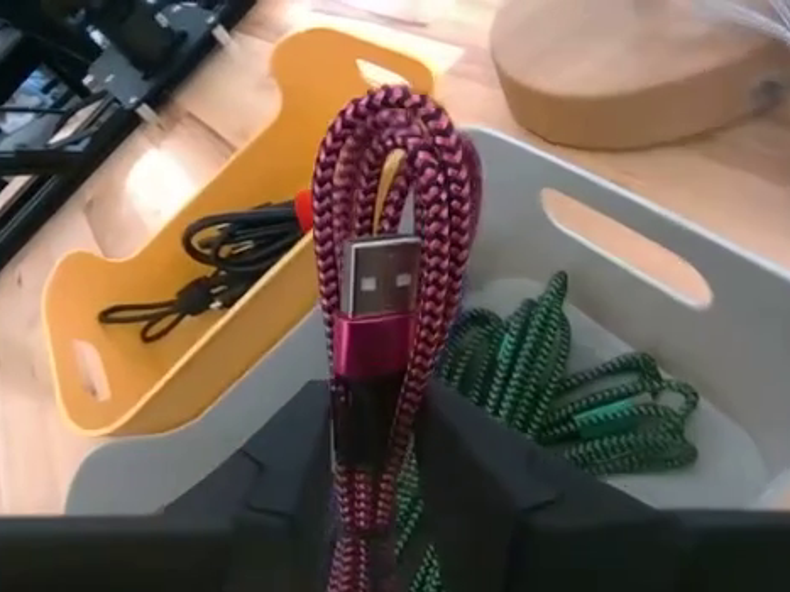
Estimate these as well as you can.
Is it false that the yellow bin @ (x=197, y=366) sits left of the photo's centre? no
If the robot turned its wrist camera as little as possible so that the yellow bin @ (x=197, y=366) ended up dead centre, would it turn right or left? left
